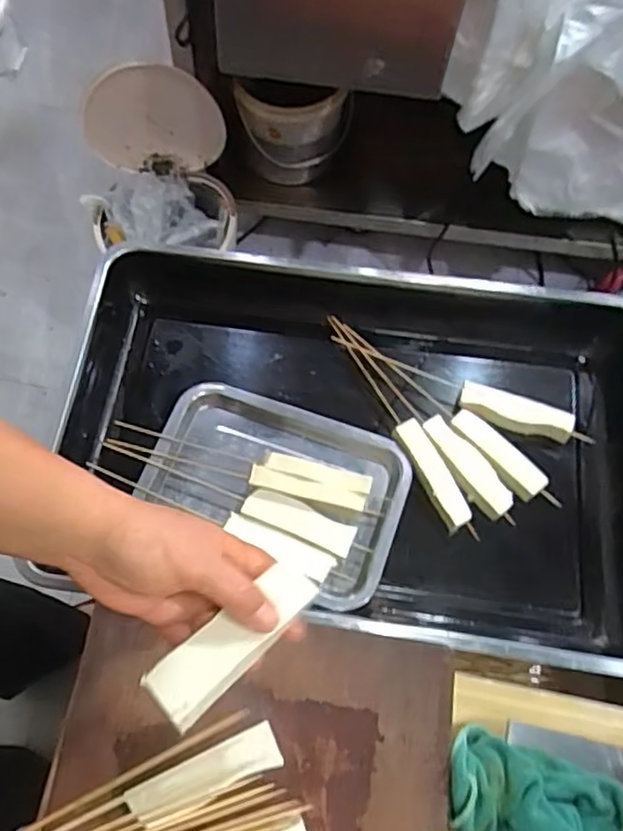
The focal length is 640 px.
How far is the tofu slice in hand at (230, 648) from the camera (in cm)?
38.8
